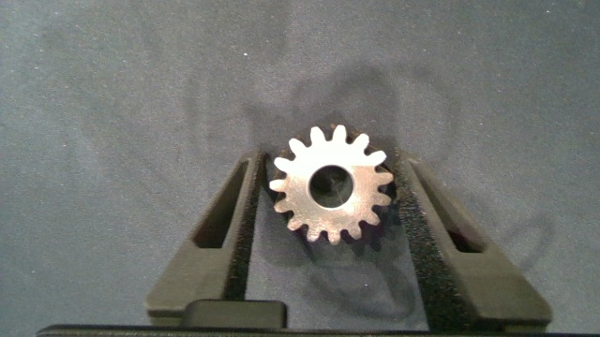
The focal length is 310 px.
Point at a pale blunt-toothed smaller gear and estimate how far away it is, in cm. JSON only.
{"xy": [332, 153], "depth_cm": 10.2}
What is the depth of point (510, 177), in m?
0.131
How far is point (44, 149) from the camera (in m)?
0.130
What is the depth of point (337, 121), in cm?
12.7
